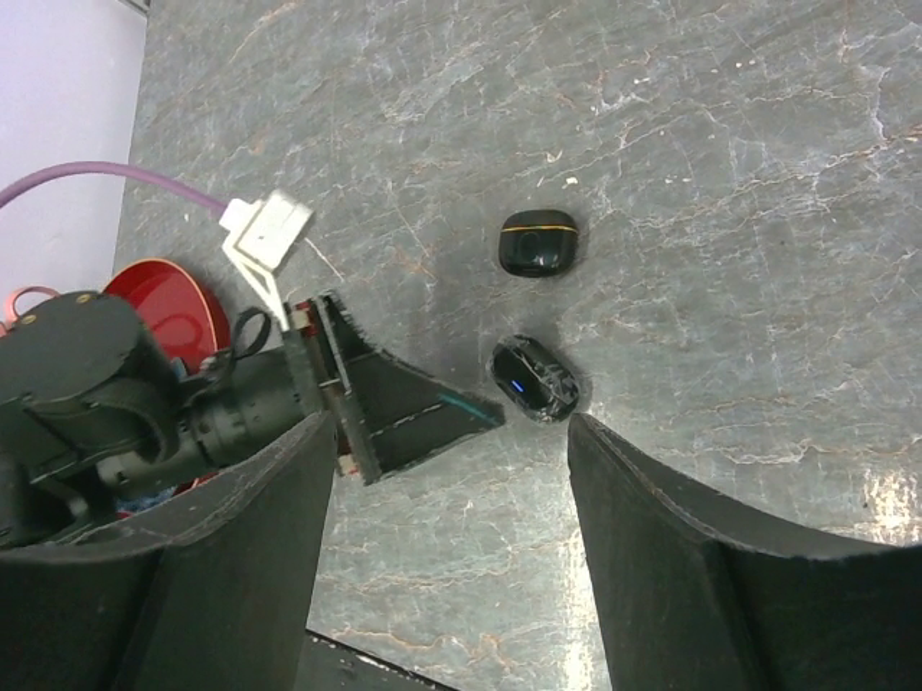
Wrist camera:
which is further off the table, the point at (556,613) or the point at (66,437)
It's the point at (66,437).
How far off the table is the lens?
The camera is at 0.349 metres.
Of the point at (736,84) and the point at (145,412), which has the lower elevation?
The point at (736,84) is lower.
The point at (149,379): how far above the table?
Its height is 0.212 metres.
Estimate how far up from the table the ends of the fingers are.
I'd estimate 0.222 metres.
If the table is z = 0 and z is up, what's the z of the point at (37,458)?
It's 0.234 metres up.
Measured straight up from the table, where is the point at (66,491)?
It's 0.219 metres up.
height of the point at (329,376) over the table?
Its height is 0.145 metres.
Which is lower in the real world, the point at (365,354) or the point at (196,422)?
It's the point at (365,354).
